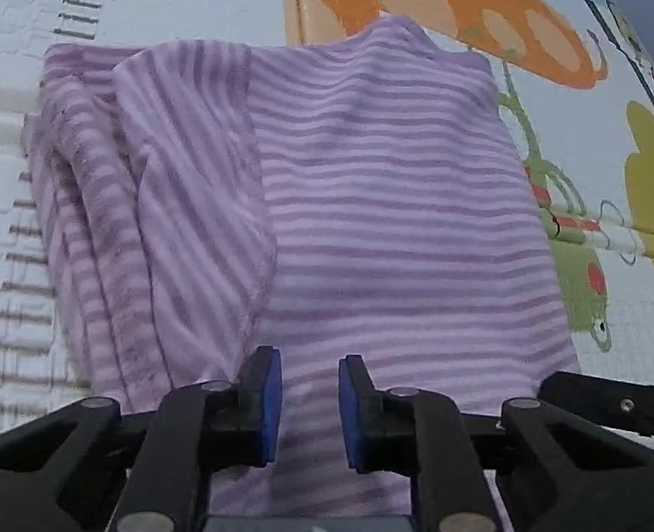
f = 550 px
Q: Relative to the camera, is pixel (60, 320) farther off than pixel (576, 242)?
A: no
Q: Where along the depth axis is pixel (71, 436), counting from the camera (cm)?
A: 7.9 centimetres
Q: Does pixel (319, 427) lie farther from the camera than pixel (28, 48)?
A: no
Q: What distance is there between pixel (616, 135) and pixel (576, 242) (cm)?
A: 17.5 centimetres
